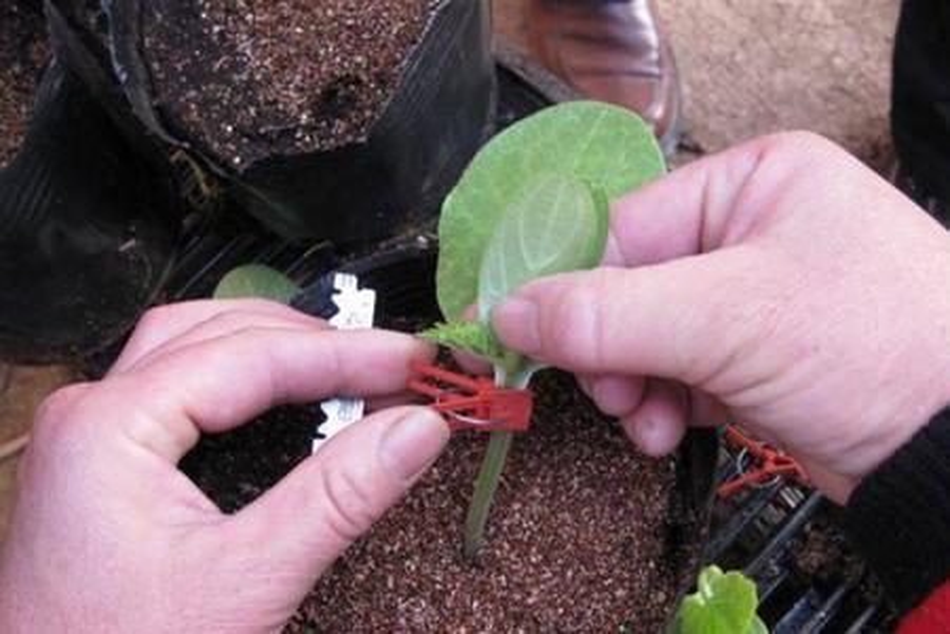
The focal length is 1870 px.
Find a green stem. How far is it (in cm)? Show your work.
Pixel: (492, 463)
Edges: (469, 561), (520, 358)
Span in the image = sqrt((520 - 469)^2 + (561 - 358)^2) = 209 px
Physical span ≈ 5.0 cm
Depth = focal length * physical span / span in the image = 1870 * 5.0 / 209 = 44.7 cm
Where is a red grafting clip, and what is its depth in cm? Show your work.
Pixel: (473, 400)
Edges: (410, 381), (530, 419)
Span in the image = sqrt((530 - 410)^2 + (419 - 381)^2) = 126 px
Physical span ≈ 3.0 cm
Depth = focal length * physical span / span in the image = 1870 * 3.0 / 126 = 44.5 cm
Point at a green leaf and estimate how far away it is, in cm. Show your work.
Pixel: (520, 172)
Edges: (440, 256), (632, 113)
Span in the image = sqrt((632 - 440)^2 + (256 - 113)^2) = 239 px
Physical span ≈ 5.8 cm
Depth = focal length * physical span / span in the image = 1870 * 5.8 / 239 = 45.4 cm
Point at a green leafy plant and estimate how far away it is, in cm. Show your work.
Pixel: (528, 237)
Edges: (465, 550), (583, 102)
Span in the image = sqrt((583 - 465)^2 + (550 - 102)^2) = 463 px
Physical span ≈ 11.1 cm
Depth = focal length * physical span / span in the image = 1870 * 11.1 / 463 = 44.8 cm
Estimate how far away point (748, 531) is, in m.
0.556
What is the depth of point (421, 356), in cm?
46.6
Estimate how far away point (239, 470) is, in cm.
47.6
